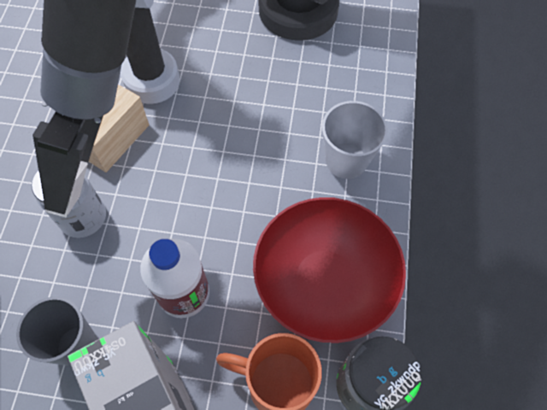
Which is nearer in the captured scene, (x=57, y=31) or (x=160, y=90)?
(x=57, y=31)

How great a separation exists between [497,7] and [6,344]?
1.986 meters

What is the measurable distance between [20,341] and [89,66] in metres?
0.324

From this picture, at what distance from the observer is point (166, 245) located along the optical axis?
0.559m

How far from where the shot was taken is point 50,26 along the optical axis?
0.378 meters

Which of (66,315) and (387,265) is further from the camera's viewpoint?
(387,265)

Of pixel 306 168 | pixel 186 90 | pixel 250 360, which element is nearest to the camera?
pixel 250 360

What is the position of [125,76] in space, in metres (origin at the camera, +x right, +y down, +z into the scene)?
(-0.213, -0.185, 0.786)

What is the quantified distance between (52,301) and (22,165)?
259mm

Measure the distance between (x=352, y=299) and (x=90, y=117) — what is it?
1.289 ft

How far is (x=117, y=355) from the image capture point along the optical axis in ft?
1.474

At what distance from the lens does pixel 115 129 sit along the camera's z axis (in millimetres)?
723

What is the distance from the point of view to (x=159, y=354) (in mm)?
536

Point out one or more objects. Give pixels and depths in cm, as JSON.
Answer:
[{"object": "jar", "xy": [379, 376], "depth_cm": 53.9}, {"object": "bowl", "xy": [329, 270], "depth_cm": 69.5}, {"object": "cup", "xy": [352, 137], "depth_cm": 76.4}, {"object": "mug", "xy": [279, 371], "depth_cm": 64.1}]

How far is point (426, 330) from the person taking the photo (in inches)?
59.06

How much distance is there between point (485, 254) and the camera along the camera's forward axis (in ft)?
5.238

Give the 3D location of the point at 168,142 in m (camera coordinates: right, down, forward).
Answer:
(-0.149, -0.090, 0.780)

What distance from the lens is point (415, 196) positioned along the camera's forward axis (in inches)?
66.00
